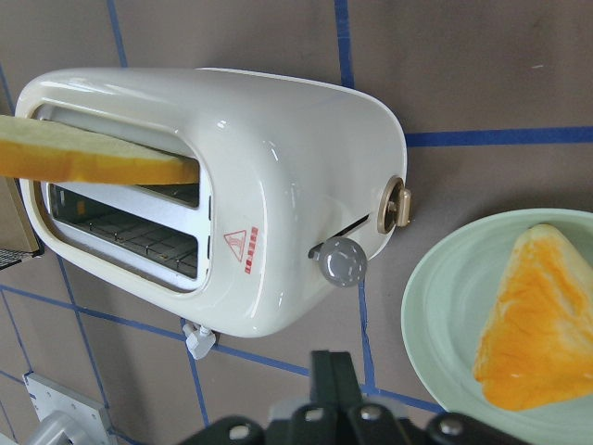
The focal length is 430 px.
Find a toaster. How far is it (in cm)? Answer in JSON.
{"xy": [299, 158], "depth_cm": 20.1}
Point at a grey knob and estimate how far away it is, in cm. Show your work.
Location: (343, 257)
Opposite edges: (342, 237), (342, 286)
Apparent size = 286 - 237 = 49 px
True size ~ 2.3 cm
Depth = focal length * true size / apparent size = 430 * 2.3 / 49 = 20.2 cm
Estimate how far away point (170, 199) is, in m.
0.232
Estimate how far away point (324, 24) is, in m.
0.319
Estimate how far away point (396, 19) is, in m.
0.293
